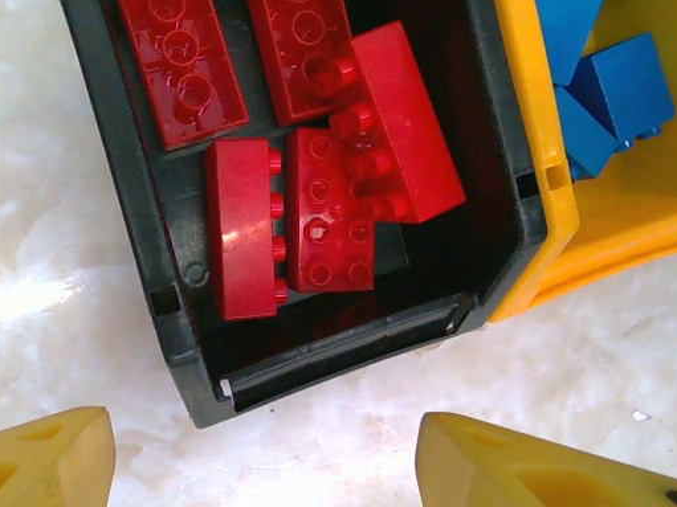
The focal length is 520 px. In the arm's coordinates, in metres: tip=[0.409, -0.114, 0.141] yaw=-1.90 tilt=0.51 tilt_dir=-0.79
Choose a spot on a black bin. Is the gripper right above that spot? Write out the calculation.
Black bin: at (179, 323)
Going straight down, the gripper lands at: (216, 364)
Gap right in the picture ~ -0.012 m
Gap up in the picture ~ 0.014 m
Picture right, in the arm's axes = (cos(yaw), sin(yaw)) = (cos(-1.90), sin(-1.90)) = (-0.323, -0.946)
Picture up, in the arm's axes = (-sin(yaw), cos(yaw)) = (0.946, -0.323)
Move = gap right * picture right + gap up * picture up = -0.012 * (-0.323, -0.946) + 0.014 * (0.946, -0.323) = (0.017, 0.007) m
Target = tip + move = (0.409, -0.114) + (0.017, 0.007) = (0.426, -0.107) m
Length of the move = sqrt(0.017**2 + 0.007**2) = 0.018 m
Lined up (within 0.02 m)? 0.018 < 0.02, so yes
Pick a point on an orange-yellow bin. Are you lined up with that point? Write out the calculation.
Orange-yellow bin: at (529, 84)
Going straight down, the gripper lands at: (216, 364)
Gap right in the picture ~ 0.090 m
Gap up in the picture ~ 0.083 m
Picture right, in the arm's axes = (cos(yaw), sin(yaw)) = (cos(-1.90), sin(-1.90)) = (-0.323, -0.946)
Picture up, in the arm's axes = (-sin(yaw), cos(yaw)) = (0.946, -0.323)
Move = gap right * picture right + gap up * picture up = 0.090 * (-0.323, -0.946) + 0.083 * (0.946, -0.323) = (0.049, -0.112) m
Target = tip + move = (0.409, -0.114) + (0.049, -0.112) = (0.458, -0.226) m
Length of the move = sqrt(0.049**2 + (-0.112)**2) = 0.122 m
Lined up (within 0.02 m)? 0.122 >= 0.02, so no
